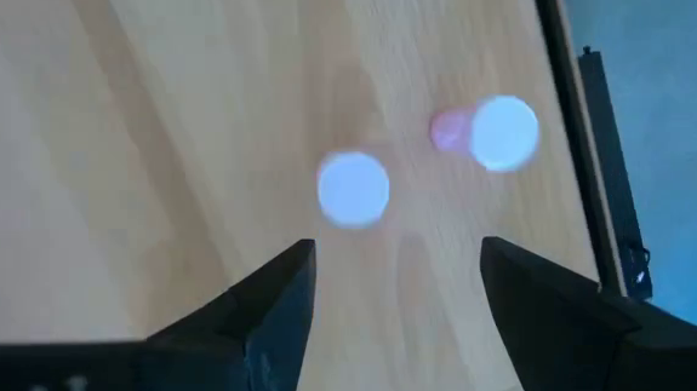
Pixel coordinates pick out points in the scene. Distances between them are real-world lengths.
Work out how far the spot at pixel column 515, row 26 is from the spot at pixel column 380, row 356. Roughly is fine.
Answer: I'd say 0.19m.
camera to the spot at pixel column 83, row 321 distance pls
Roughly is fine.
Answer: Approximately 0.25m.
Distance from the spot at pixel column 660, row 81 to the spot at pixel column 508, row 63? Roughly is fine.
Answer: I get 1.30m.
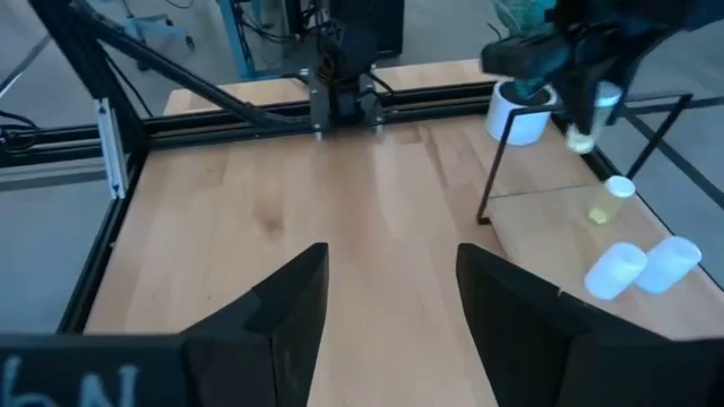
Work out how far the spot at pixel column 229, row 182 is from the spot at pixel column 570, row 314. Roughly is fine.
Answer: I'd say 0.58m.
camera to the spot at pixel column 639, row 185 distance pls
Roughly is fine.
Answer: Approximately 1.71m.
Distance from the spot at pixel column 330, row 283 to the spot at pixel column 268, row 44? Roughly is fine.
Answer: I get 2.57m.
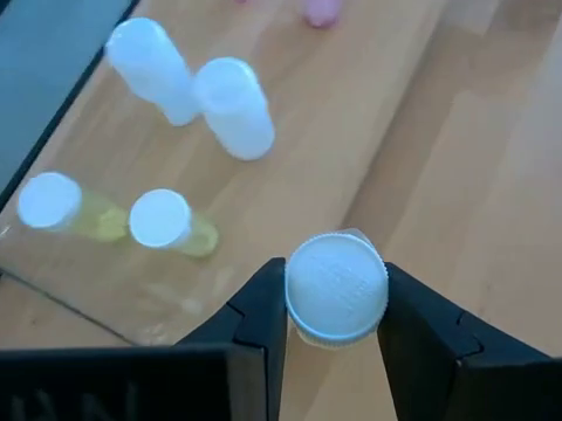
Work out how far the spot at pixel column 423, row 166 is from the spot at pixel column 532, row 125. Roughly is fine.
Answer: I'd say 0.09m.
camera to the spot at pixel column 439, row 97 distance pls
Roughly is fine.
Answer: Approximately 0.28m.
Distance from the spot at pixel column 145, row 45 to the spot at pixel column 322, row 154? Roughly is fine.
Answer: I get 0.11m.
